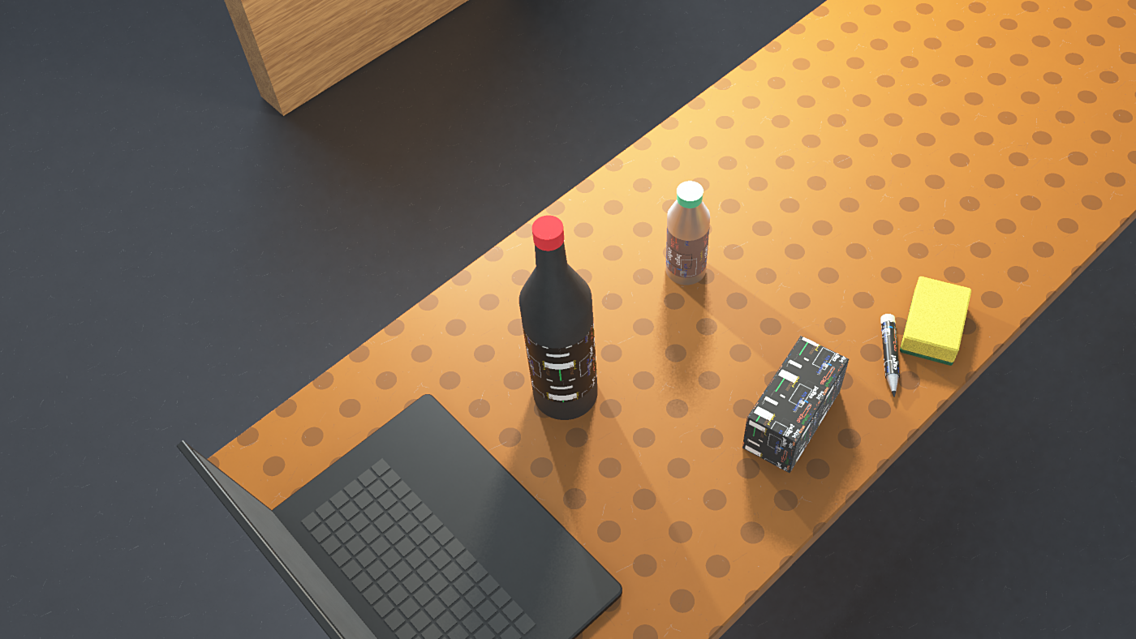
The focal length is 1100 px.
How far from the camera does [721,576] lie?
115.1 centimetres

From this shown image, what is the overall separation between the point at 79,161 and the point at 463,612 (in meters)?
1.880

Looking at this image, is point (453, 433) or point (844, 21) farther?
point (844, 21)

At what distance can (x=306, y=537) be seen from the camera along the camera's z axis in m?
1.190

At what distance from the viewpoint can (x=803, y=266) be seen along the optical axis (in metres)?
1.378

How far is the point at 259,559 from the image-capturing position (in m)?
1.960

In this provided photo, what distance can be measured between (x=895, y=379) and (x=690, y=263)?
0.275 metres

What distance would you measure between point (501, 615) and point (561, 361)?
270mm

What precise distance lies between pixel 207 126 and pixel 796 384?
6.096 feet

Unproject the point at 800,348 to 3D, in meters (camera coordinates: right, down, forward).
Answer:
(0.259, 0.032, 1.225)

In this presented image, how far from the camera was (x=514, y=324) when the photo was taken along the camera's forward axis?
1.351 m

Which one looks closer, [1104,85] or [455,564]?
[455,564]

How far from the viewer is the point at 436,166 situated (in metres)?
2.485

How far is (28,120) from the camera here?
2.646m

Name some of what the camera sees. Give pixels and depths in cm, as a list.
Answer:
- bottle [558,328]: 111.7 cm
- sponge [935,320]: 128.1 cm

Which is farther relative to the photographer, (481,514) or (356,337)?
(356,337)

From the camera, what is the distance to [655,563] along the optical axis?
1164 millimetres

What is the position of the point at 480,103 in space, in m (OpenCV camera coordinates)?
(-0.206, -0.510, 2.595)
